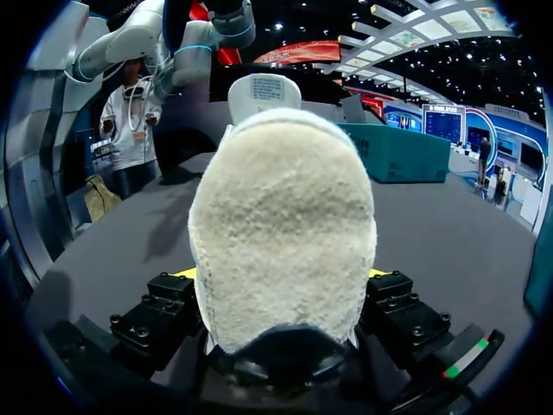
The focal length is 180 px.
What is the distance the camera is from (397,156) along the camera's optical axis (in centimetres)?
36.9

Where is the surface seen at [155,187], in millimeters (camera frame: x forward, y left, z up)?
(390, 320, 31)

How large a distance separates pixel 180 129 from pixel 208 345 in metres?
2.838

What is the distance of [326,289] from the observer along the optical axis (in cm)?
5.2

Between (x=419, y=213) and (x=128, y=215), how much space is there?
0.515m

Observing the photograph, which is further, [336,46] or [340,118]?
[336,46]

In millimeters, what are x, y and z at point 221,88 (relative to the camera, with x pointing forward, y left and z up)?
(2217, 853, 1603)

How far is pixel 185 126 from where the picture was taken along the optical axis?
7.423 feet

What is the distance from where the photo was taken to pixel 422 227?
20.7cm

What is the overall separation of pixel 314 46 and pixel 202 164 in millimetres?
6098

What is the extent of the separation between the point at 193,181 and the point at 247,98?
33.7 centimetres

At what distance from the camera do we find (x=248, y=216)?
53 mm

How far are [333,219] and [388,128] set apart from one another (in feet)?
1.329

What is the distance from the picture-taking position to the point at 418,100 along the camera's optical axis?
5.196 meters

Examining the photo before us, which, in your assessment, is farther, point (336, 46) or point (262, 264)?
point (336, 46)

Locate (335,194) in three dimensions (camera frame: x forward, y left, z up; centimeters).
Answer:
(5.3, -1.7, 0.1)

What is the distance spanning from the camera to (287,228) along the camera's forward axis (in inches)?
2.10

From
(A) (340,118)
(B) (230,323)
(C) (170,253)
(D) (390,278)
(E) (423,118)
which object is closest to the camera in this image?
(B) (230,323)

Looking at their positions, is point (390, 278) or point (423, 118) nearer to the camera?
point (390, 278)

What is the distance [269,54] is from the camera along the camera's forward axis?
172.42 inches

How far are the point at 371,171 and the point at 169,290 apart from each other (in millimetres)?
483

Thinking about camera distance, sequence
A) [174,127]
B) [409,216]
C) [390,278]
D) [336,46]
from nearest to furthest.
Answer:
[390,278] → [409,216] → [174,127] → [336,46]

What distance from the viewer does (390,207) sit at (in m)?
0.275
